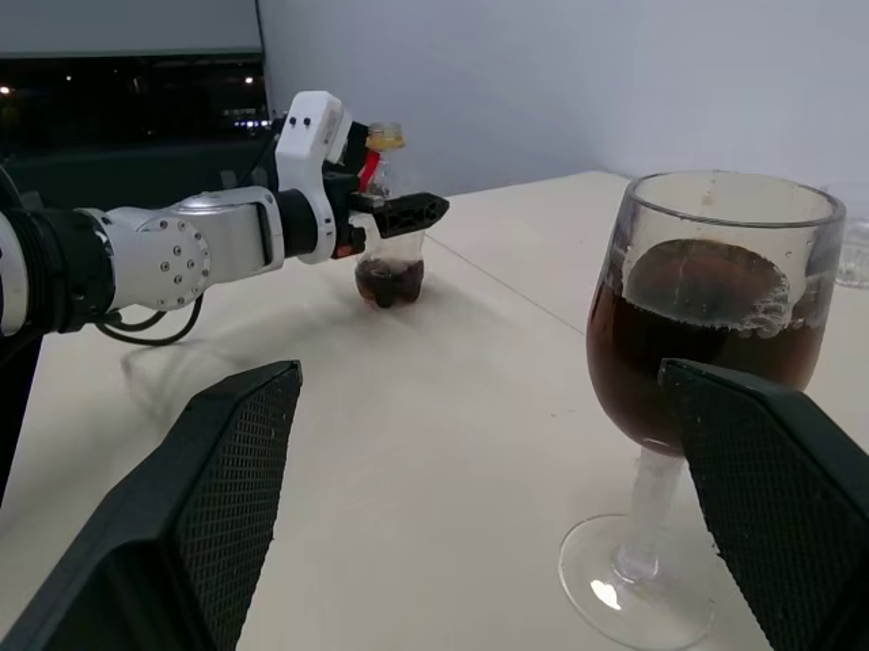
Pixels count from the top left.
Would a 5 in slot accommodate the dark drink at (387, 284) widthwise?
Answer: yes
